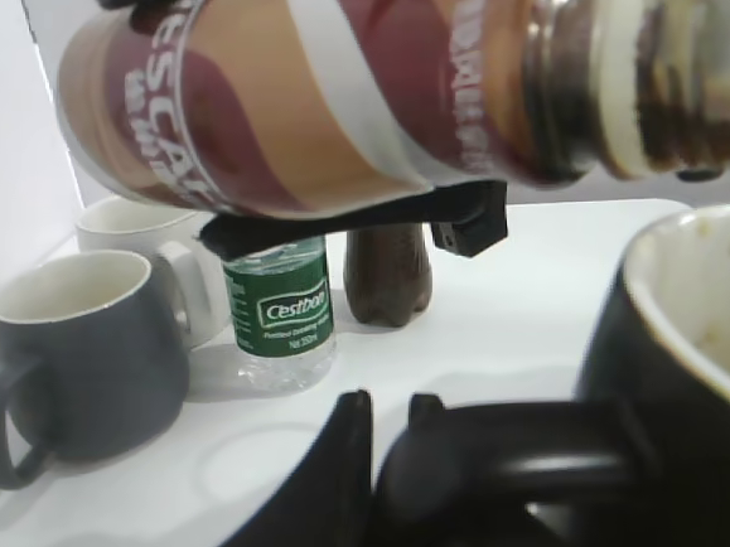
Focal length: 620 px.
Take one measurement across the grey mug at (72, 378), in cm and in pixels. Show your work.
Physical span ≈ 10.7 cm
Edges: (35, 270), (100, 458)
Apparent span = sqrt((100 - 35)^2 + (458 - 270)^2) = 199 px
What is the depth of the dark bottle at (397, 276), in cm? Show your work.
Physical span ≈ 5.8 cm
Edges: (344, 276), (430, 276)
Apparent span = 430 - 344 = 86 px
Depth = focal length * physical span / apparent span = 620 * 5.8 / 86 = 41.8 cm
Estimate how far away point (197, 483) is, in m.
0.301
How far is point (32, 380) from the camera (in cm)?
28.0
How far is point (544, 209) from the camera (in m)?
0.596
